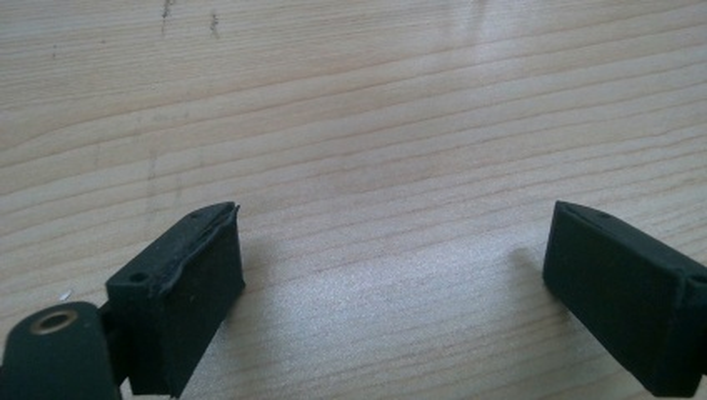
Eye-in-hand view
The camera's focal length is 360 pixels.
Q1. For this image, determine the depth of the point at (252, 154).
A1. 12.3 centimetres

Q2. Let me know the depth of the point at (536, 129).
A2. 12.7 centimetres

Q3. How far from the point at (487, 159) is the point at (536, 129)?
A3. 2.3 centimetres

Q4. Give me the range from the camera to the point at (257, 249).
A4. 10.8 centimetres

Q5. Camera-to-point at (299, 377) range?
A5. 9.3 centimetres

Q6. Are the camera and the point at (596, 54) less than 20 centimetres apart? Answer yes or no.
A6. Yes

Q7. Taking depth into account, what's the distance between the point at (299, 377) and the point at (257, 249)?
A7. 3.8 centimetres

